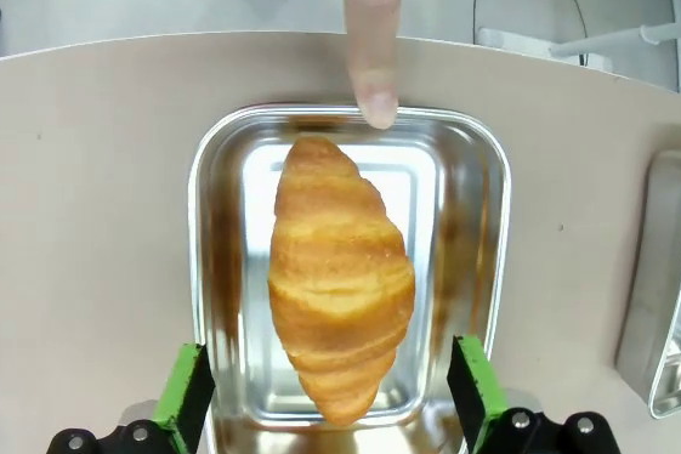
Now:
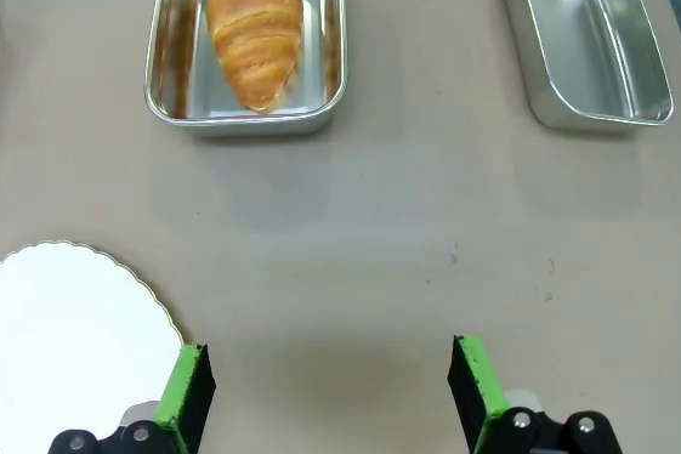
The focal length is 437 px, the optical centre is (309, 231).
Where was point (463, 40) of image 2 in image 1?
[582, 291]
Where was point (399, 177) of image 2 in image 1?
hidden
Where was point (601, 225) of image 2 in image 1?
[627, 438]
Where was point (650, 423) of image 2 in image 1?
out of view
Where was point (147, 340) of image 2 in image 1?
out of view
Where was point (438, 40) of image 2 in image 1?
[558, 294]
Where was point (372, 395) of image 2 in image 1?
out of view
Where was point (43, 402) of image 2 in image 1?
out of view
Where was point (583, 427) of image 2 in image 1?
on the gripper
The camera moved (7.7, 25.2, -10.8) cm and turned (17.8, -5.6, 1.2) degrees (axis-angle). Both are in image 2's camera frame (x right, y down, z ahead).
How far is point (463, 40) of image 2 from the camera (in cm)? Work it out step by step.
In image 1: (582, 291)
Lens distortion: too large to triangulate
Estimated depth ≈ 30.6 cm
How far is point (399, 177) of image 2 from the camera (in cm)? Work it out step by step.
In image 1: hidden, so can't triangulate
Estimated depth ≈ 30.0 cm
